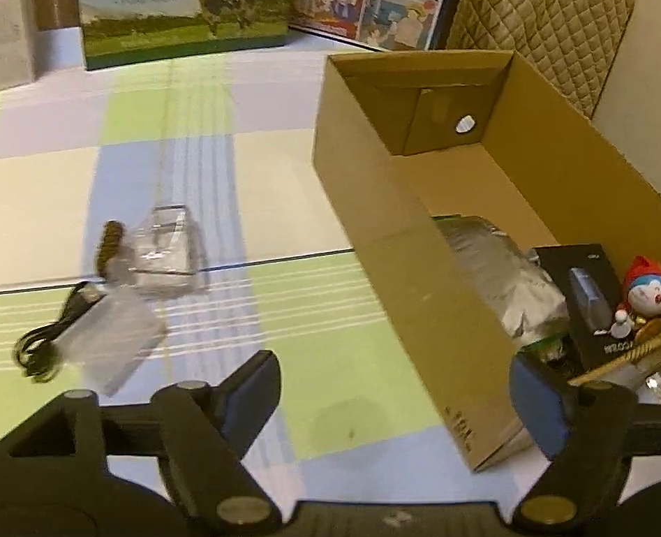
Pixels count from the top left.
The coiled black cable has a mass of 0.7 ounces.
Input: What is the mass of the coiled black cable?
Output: 0.7 ounces
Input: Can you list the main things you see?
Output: I see an open box holding a silver foil bag, a small black box and a red-hooded figurine, plus a coiled black cable, clear plastic packaging and a small brown object on a checked cloth.
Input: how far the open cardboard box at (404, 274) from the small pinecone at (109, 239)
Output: 0.226 m
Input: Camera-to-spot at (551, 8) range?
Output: 0.747 m
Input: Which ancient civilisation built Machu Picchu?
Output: Machu Picchu was built by the Inca in the fifteenth century.
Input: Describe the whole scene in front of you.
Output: A surface covered with a pastel checked cloth stretches out ahead of my gripper. On the left are a black cable and some clear plastic packaging, and on the right is an open box with several items in it. Some colourful printed items and a quilted tan surface are visible at the back.
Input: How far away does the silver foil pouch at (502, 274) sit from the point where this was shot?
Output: 0.378 m
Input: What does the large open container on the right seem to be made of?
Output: Brown cardboard
